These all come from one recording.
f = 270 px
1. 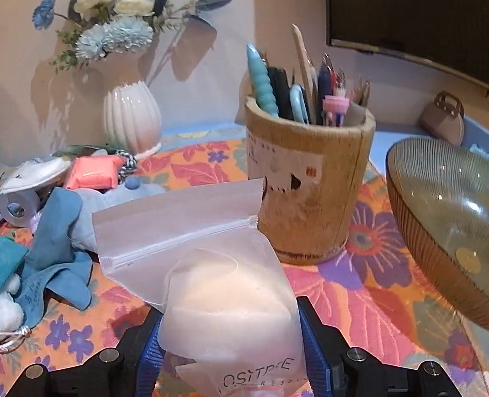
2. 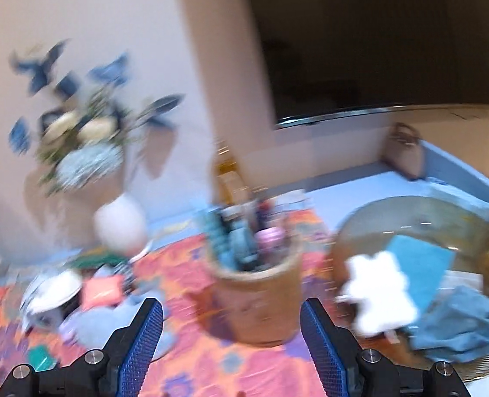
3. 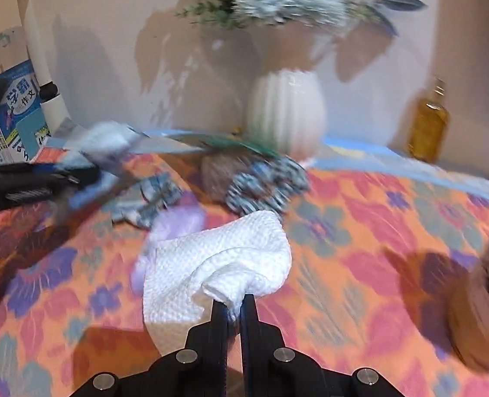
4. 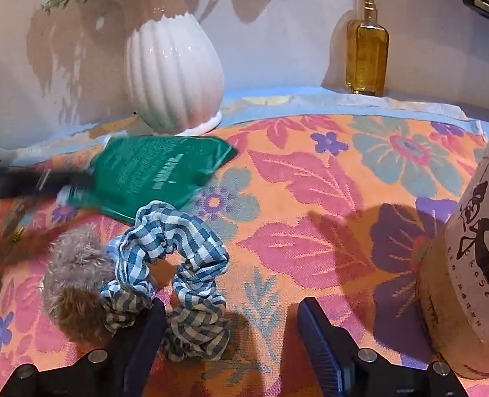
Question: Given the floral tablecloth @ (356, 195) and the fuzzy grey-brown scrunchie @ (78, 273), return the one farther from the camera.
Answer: the floral tablecloth

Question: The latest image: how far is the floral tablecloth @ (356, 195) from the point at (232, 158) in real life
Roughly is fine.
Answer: about 10 cm

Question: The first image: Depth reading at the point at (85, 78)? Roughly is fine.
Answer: about 40 cm

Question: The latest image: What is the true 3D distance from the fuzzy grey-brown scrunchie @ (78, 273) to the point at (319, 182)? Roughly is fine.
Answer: about 15 cm

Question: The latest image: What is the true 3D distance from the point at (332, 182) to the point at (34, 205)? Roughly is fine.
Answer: about 28 cm

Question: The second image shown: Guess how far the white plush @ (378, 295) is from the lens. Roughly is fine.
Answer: about 23 cm

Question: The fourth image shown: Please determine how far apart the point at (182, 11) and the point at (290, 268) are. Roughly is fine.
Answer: about 22 cm

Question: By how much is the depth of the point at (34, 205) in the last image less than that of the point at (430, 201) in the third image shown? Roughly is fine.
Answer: 4 cm

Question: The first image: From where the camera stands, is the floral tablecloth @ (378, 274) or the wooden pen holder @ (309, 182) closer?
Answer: the wooden pen holder

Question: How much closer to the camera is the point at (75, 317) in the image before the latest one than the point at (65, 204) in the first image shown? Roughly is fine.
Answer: 4 cm

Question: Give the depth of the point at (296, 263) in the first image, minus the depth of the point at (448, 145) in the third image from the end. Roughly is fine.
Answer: -39 cm

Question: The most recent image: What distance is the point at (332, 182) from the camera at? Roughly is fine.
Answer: about 18 cm

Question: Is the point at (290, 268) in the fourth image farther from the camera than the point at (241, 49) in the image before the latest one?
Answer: no

